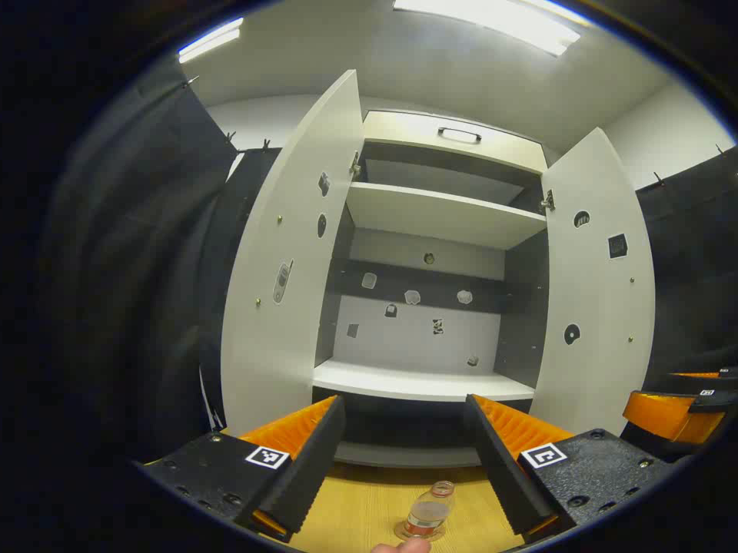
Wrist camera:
* **shallower of the cabinet seen at (423, 385) and the surface at (392, 222):** the cabinet seen at (423, 385)
* **the surface at (453, 346) vs the surface at (432, 460) nearer:** the surface at (432, 460)
* **distance from camera to the surface at (495, 350):** 64 centimeters
* **the surface at (238, 292) depth from viewpoint:** 19 centimeters
